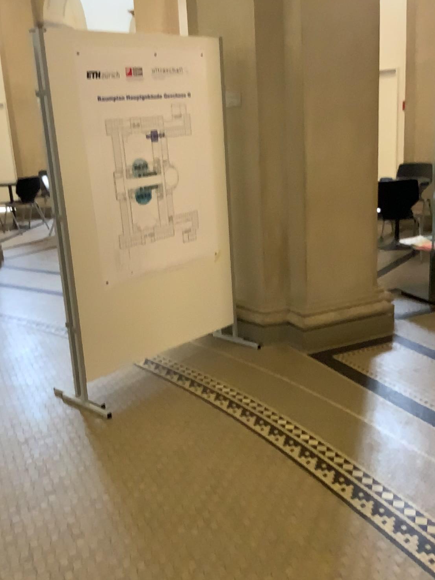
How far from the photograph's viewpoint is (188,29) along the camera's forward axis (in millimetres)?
4418

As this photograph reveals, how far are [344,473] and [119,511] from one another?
943 millimetres

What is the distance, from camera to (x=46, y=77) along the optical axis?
120 inches

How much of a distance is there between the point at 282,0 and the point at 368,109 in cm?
85

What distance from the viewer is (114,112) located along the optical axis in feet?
10.9

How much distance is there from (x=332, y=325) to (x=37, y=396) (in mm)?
1914

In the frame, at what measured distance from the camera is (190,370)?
12.7ft

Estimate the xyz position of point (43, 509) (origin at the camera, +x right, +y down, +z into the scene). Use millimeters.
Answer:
(-706, 886, 2562)

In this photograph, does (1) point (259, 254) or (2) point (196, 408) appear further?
(1) point (259, 254)

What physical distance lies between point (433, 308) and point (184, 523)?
3.03 m

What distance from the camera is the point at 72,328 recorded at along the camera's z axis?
340cm

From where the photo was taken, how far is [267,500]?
99.5 inches

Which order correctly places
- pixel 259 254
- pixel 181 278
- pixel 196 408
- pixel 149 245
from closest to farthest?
pixel 196 408
pixel 149 245
pixel 181 278
pixel 259 254

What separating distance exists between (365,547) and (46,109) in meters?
2.42

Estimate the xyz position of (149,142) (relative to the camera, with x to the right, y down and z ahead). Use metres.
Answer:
(-0.38, -0.82, 3.53)

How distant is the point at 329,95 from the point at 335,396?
181cm

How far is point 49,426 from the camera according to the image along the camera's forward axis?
10.7 feet

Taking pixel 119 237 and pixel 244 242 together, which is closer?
pixel 119 237

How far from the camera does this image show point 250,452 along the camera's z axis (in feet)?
9.49

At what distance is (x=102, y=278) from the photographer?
3.39 m

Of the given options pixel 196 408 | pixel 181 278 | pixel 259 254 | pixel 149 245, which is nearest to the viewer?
pixel 196 408

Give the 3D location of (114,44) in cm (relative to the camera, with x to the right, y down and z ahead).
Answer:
(-53, -126, 326)
